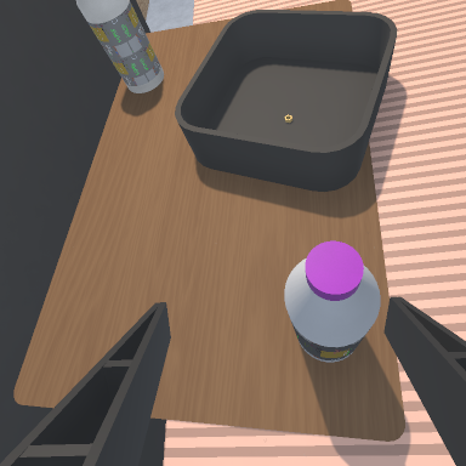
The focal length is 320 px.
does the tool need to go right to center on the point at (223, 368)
No
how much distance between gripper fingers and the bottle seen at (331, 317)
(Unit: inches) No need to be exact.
4 inches
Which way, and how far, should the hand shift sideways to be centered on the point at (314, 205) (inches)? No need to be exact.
Right by 3 inches
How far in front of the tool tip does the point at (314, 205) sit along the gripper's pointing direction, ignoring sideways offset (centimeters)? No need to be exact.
29 centimeters
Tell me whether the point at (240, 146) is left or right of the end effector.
Left
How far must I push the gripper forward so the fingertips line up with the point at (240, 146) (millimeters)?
302 millimeters
